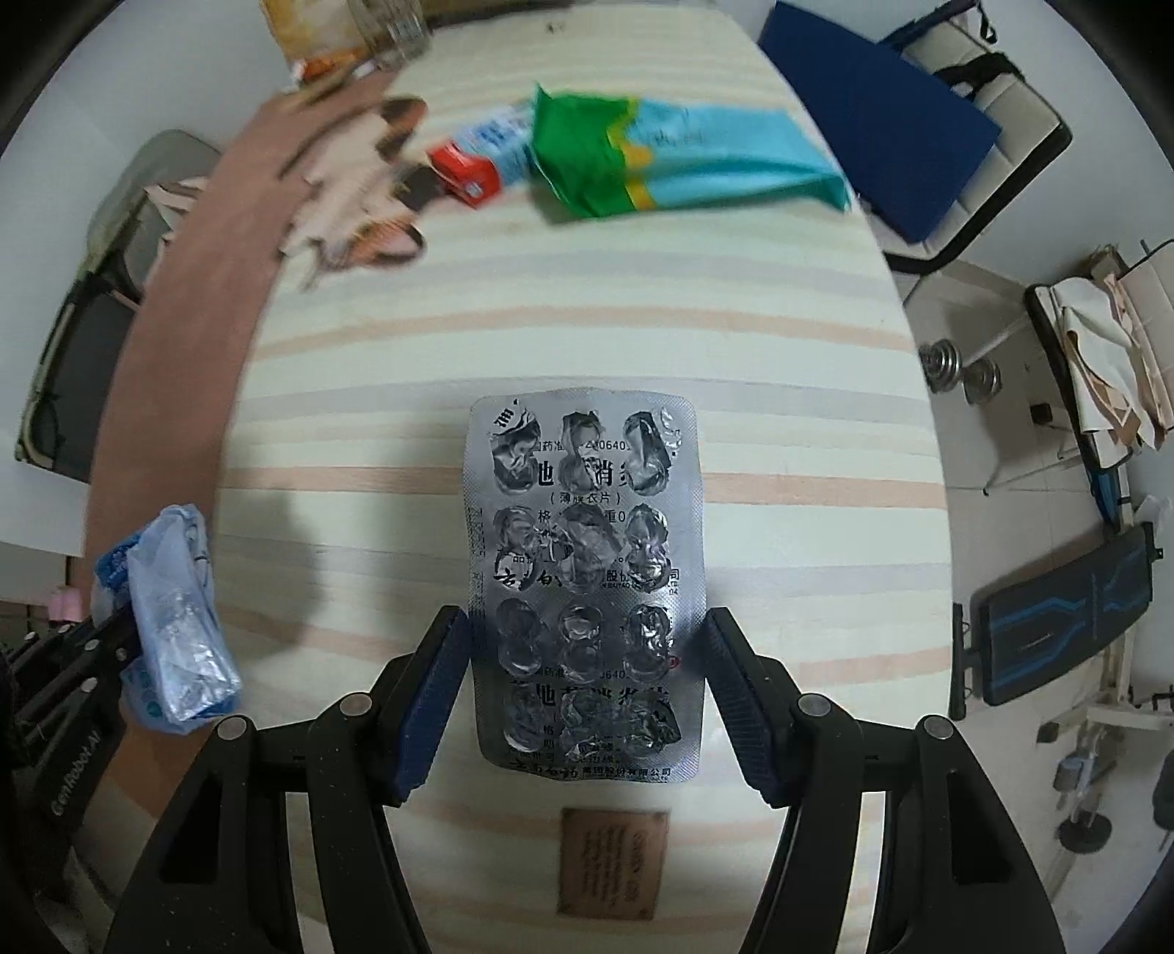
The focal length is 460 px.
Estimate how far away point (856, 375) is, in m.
0.199
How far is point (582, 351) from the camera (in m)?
0.209
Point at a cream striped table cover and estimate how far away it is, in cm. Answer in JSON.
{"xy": [764, 312], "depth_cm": 20.8}
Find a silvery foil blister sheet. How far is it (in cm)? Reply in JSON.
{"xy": [580, 485], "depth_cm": 11.8}
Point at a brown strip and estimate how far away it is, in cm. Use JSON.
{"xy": [552, 316], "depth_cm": 21.4}
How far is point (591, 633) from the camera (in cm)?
11.1
